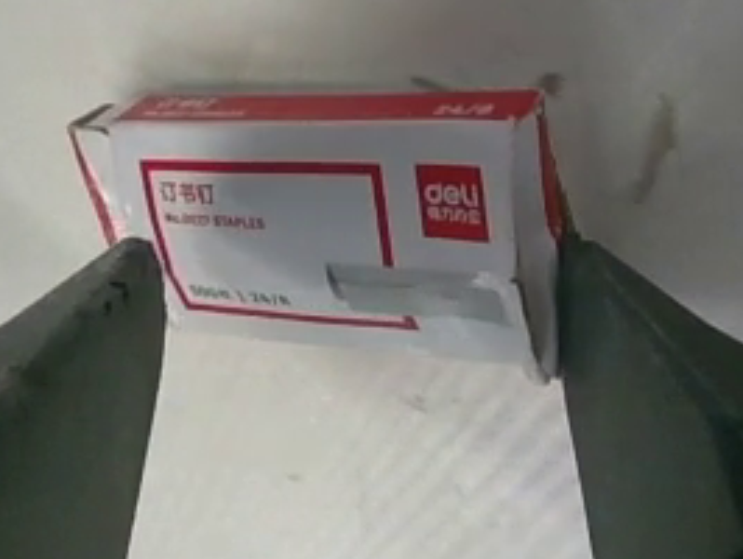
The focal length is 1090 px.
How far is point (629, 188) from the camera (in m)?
0.14
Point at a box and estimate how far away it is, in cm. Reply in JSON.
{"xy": [381, 222], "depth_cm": 14.5}
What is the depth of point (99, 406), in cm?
11.3
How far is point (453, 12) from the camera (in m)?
0.15
